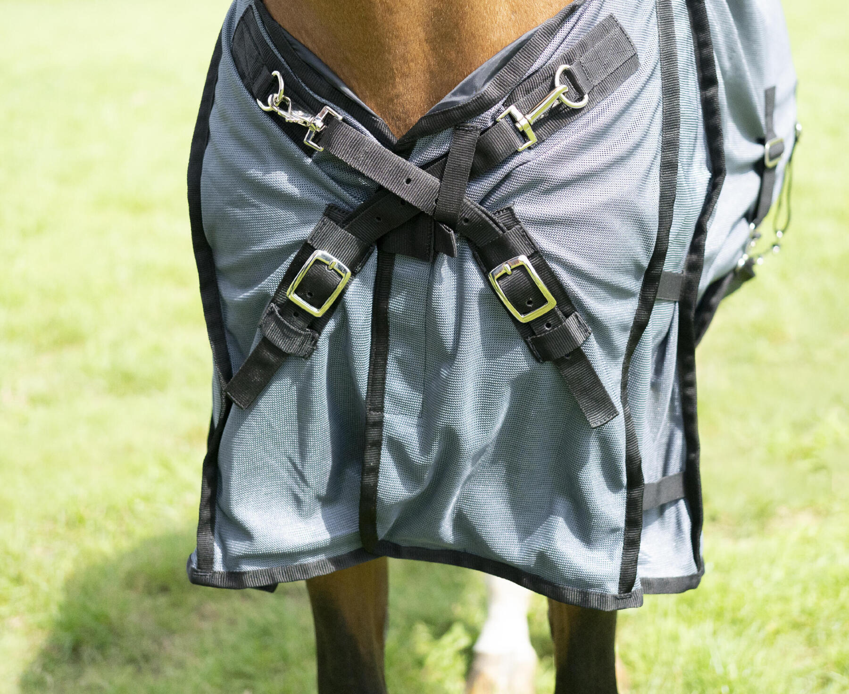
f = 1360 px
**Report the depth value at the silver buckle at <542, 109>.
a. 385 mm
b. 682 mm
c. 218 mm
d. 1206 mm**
d. 1206 mm

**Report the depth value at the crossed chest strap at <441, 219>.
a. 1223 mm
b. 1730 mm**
a. 1223 mm

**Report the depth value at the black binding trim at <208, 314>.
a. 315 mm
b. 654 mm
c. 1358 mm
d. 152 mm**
c. 1358 mm

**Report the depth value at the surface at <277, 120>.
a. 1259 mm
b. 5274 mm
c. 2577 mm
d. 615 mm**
a. 1259 mm

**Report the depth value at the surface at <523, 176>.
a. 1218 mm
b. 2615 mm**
a. 1218 mm

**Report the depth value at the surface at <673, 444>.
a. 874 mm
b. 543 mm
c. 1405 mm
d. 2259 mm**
c. 1405 mm

